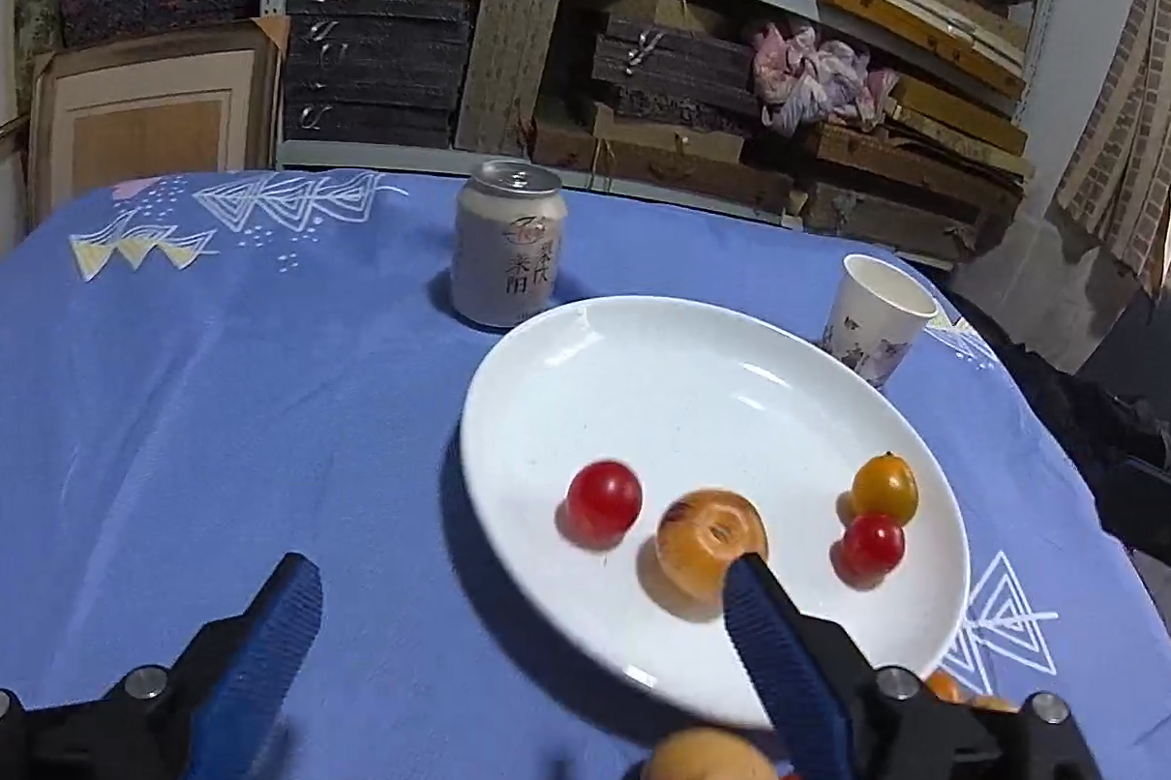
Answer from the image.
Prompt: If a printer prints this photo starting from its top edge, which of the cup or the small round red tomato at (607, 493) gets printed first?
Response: The cup

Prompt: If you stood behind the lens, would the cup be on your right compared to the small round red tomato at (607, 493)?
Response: Yes

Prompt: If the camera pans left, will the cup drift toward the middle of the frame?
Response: No

